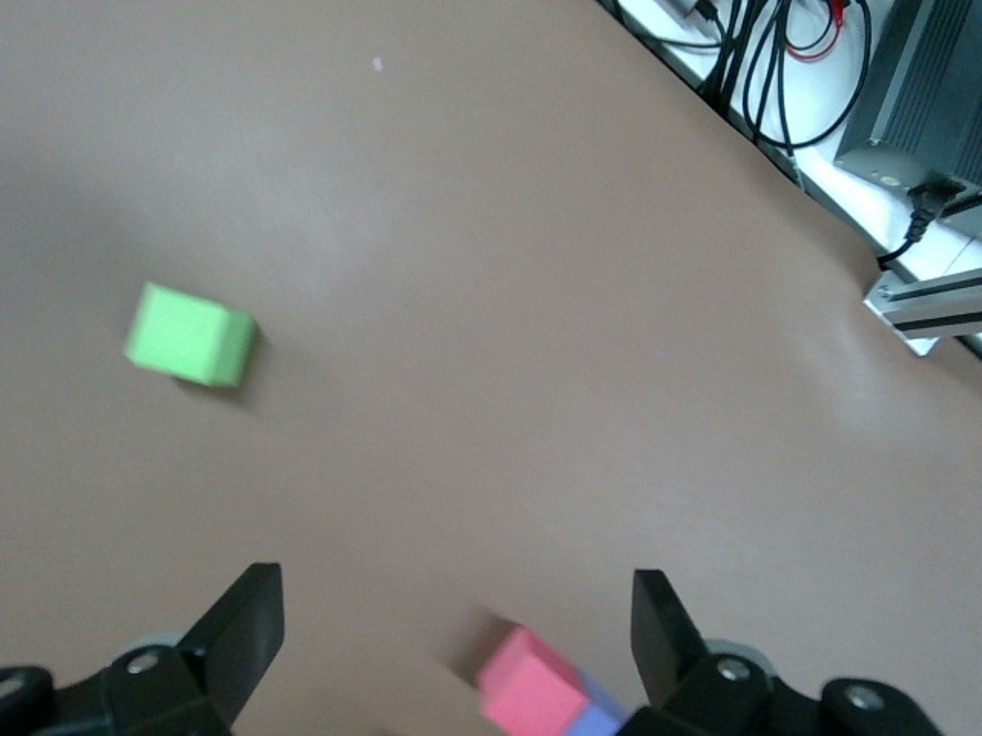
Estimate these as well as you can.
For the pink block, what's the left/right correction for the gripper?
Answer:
right 39 mm
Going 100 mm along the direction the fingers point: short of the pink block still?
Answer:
yes
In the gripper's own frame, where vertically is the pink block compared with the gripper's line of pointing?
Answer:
down 213 mm
